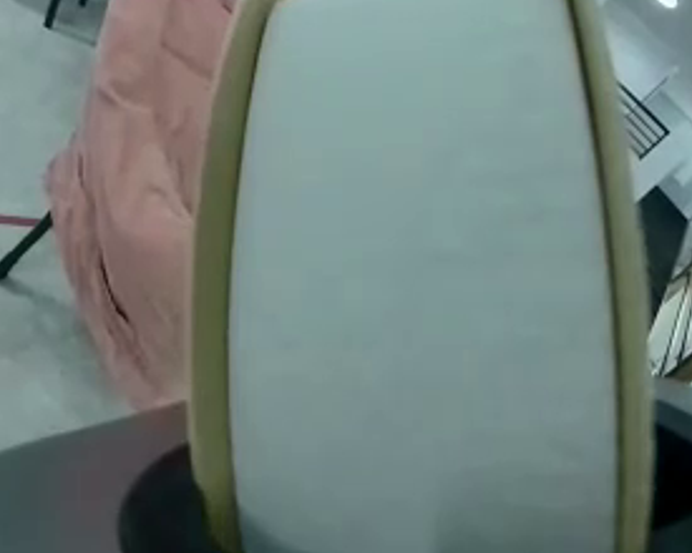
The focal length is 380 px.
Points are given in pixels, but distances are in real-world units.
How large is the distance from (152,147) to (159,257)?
16.8 cm

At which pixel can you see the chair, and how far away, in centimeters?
(149, 149), 53.2 centimeters

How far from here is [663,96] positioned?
4.923 meters

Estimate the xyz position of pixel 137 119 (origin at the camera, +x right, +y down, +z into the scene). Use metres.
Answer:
(-0.310, -0.207, 0.514)

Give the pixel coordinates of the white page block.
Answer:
(413, 350)

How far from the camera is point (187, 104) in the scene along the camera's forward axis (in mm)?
767

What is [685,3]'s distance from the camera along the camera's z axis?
3656 mm

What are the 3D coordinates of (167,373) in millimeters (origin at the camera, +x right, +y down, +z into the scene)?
(-286, 158, 626)

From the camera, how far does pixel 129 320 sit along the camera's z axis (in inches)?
22.41

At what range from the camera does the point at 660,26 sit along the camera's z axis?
4.316 m

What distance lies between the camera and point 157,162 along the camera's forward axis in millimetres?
540

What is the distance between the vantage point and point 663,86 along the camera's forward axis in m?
4.882

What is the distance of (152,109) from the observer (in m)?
0.559
